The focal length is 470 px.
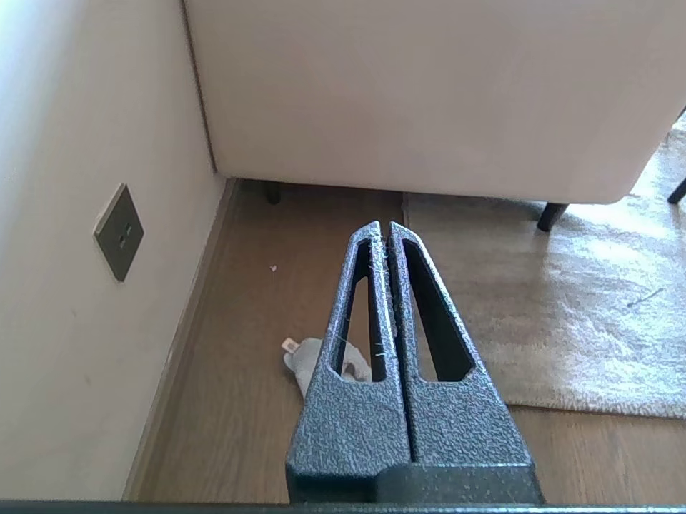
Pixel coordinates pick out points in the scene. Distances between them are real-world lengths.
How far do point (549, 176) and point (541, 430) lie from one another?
47.3 centimetres

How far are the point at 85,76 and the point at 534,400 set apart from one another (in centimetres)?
81.5

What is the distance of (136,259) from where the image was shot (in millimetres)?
596

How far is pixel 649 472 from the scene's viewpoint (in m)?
0.76

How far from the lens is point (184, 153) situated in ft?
2.47

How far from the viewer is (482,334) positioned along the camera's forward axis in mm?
900

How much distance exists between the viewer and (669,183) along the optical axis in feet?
4.12

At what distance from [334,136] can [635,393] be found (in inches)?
28.40

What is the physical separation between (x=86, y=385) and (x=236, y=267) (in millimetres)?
502

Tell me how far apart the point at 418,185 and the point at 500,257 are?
0.871 ft

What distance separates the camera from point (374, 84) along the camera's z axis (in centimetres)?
77.8

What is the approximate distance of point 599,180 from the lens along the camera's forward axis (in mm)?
914

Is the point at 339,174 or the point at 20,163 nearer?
the point at 20,163

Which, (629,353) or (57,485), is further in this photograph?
(629,353)

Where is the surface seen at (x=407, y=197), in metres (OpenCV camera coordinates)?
(0.156, -0.145, 1.147)

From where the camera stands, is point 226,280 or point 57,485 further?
point 226,280

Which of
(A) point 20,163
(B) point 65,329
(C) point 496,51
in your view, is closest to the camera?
(A) point 20,163

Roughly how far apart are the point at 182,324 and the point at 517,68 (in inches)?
27.44

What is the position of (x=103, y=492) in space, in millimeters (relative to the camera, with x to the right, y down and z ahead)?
(-291, 287, 558)

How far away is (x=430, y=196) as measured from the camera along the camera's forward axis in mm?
1148

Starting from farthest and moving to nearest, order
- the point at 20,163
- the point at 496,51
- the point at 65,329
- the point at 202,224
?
1. the point at 202,224
2. the point at 496,51
3. the point at 65,329
4. the point at 20,163

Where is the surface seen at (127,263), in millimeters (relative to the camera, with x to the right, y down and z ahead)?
(-263, 9, 566)

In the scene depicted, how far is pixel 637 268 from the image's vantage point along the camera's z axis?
104.2 centimetres
